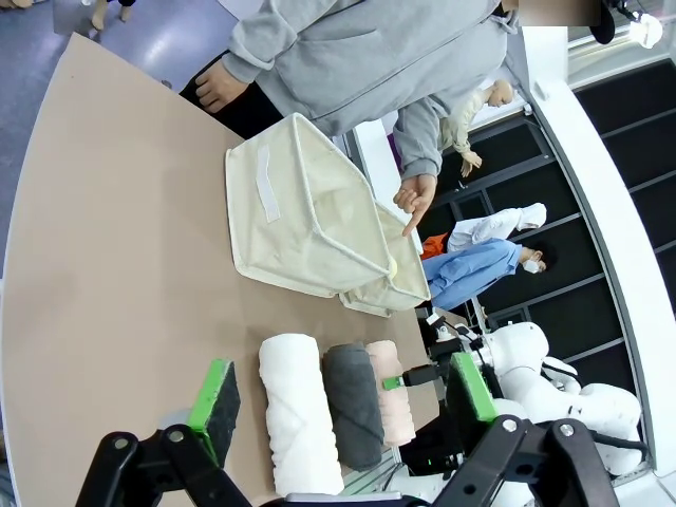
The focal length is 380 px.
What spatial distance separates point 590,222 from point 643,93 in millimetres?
1823

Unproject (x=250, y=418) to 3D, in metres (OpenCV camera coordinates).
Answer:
(-0.106, 0.195, 0.435)

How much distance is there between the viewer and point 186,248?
1.447ft

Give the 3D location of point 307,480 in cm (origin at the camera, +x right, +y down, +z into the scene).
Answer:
(-3.4, 25.5, 39.2)

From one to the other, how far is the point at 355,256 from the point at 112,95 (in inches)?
15.88

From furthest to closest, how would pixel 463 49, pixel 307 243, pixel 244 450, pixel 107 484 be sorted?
pixel 463 49 > pixel 307 243 > pixel 244 450 > pixel 107 484

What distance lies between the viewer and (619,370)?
326.0cm

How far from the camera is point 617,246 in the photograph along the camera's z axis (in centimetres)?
327.2

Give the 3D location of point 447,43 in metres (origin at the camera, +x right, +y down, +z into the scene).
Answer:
(0.218, -0.428, 0.658)

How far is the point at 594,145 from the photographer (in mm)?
3477

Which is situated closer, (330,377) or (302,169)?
(302,169)

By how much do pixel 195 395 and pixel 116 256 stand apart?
0.167 m

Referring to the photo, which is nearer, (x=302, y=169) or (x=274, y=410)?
(x=274, y=410)

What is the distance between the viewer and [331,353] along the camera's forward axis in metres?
0.605

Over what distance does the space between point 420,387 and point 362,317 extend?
1.242ft

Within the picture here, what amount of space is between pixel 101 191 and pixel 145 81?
0.676 feet

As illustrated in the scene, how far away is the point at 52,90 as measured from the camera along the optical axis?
12.03 inches

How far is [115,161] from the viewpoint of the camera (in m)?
0.375

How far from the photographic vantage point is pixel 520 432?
8.9 cm

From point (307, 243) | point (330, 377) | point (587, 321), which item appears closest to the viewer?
point (307, 243)

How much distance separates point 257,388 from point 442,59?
2.260 ft

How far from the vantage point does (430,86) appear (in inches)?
29.36

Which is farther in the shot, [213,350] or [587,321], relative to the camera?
[587,321]
